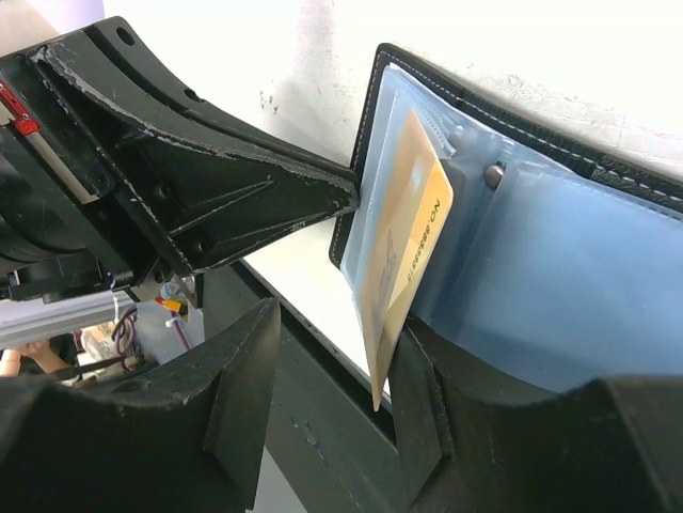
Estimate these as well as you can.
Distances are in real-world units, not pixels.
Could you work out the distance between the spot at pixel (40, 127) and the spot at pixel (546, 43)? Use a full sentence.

The distance of the spot at pixel (40, 127) from the spot at pixel (546, 43) is about 162 mm.

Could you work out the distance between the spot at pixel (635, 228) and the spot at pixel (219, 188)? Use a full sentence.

The distance of the spot at pixel (635, 228) from the spot at pixel (219, 188) is about 143 mm.

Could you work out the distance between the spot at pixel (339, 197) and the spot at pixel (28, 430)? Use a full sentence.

The distance of the spot at pixel (339, 197) from the spot at pixel (28, 430) is about 153 mm.

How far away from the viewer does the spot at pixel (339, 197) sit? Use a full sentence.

The spot at pixel (339, 197) sits 179 mm from the camera.

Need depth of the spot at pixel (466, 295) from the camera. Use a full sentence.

The distance from the camera to the spot at pixel (466, 295) is 139 mm.

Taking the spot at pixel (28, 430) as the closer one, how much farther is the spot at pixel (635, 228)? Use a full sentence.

The distance from the camera to the spot at pixel (635, 228) exceeds that to the spot at pixel (28, 430) by 66 mm.

